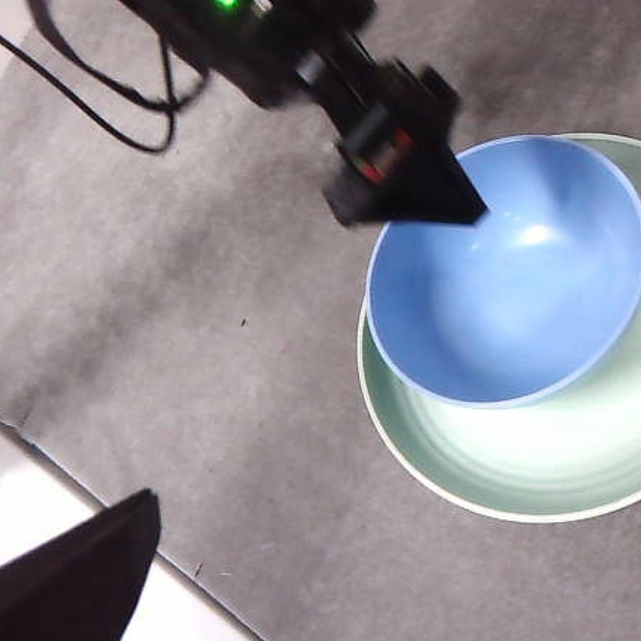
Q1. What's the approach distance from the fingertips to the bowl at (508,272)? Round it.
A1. 10 in.

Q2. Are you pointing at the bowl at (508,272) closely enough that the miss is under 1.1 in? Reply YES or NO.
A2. NO.

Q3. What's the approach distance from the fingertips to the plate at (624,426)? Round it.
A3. 7 in.

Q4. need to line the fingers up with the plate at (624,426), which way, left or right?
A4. Right.

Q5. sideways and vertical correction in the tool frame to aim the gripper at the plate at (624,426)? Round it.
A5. Right by 4 in, down by 3 in.

